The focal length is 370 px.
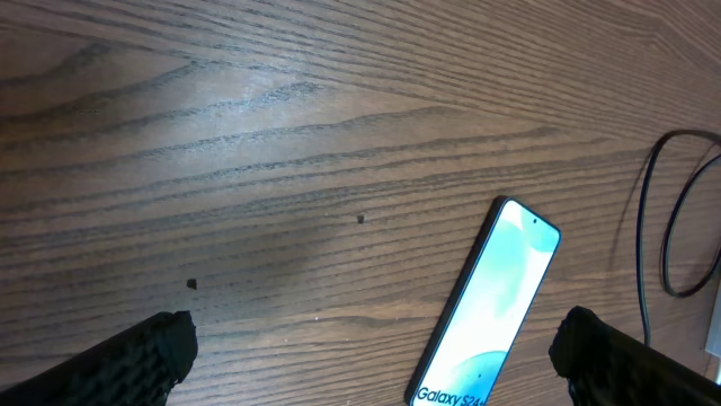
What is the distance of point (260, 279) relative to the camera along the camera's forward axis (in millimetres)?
182

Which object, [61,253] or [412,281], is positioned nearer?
[61,253]

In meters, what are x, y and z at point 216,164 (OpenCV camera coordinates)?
(-0.064, -0.018, 0.162)

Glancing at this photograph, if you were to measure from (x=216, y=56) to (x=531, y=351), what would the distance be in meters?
0.315

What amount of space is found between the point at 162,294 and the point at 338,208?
3.60 inches

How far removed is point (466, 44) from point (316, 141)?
0.111 metres

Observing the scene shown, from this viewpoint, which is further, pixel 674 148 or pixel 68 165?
pixel 674 148

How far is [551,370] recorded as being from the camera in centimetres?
32.6

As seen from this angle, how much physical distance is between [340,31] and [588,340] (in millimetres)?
162

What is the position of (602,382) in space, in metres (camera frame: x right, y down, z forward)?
(0.053, 0.039, 0.080)

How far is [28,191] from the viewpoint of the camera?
0.437 feet

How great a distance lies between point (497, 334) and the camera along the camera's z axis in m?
0.265

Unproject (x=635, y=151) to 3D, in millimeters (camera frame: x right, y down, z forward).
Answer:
(247, -48, 326)

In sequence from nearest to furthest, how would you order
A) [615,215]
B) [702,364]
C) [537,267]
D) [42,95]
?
1. [42,95]
2. [537,267]
3. [615,215]
4. [702,364]

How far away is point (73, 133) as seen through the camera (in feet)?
0.447

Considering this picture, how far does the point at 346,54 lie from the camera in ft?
0.595

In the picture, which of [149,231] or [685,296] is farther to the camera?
[685,296]

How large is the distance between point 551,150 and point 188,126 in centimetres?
24.3

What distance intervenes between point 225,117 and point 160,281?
3.05 inches

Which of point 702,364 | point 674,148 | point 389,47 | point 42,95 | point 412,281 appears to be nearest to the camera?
point 42,95

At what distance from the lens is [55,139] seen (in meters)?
0.134

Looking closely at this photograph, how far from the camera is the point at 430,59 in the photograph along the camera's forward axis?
0.673ft

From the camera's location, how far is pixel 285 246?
0.185 meters
